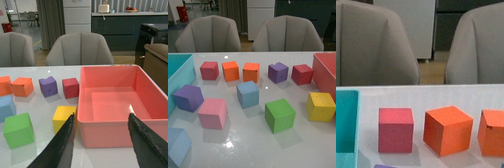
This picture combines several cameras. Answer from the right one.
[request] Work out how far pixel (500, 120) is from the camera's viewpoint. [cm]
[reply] 58.1 centimetres
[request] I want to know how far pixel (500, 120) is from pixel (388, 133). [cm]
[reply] 18.8 centimetres
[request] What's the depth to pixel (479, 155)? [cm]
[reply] 59.0 centimetres
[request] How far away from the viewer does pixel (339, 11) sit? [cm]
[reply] 107.0 centimetres
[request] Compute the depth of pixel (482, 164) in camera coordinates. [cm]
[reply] 56.6 centimetres
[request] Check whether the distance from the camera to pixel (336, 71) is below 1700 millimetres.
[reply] Yes
